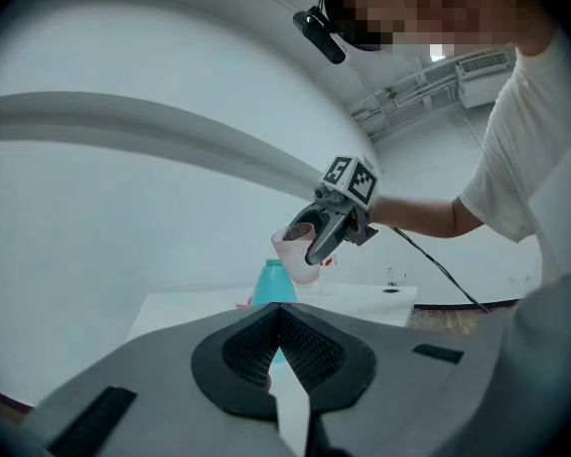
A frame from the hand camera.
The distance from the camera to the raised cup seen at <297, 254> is 24.5 cm.
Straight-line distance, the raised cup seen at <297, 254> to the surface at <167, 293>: 53.9 cm.
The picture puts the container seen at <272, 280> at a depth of 20.4 cm.
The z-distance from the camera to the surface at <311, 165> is 101.4 cm.
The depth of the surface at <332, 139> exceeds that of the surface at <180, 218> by 79.3 cm.
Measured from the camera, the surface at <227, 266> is 68.6 cm away.
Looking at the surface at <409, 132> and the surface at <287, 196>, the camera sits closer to the surface at <287, 196>.
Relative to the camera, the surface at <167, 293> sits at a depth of 45.1 cm.
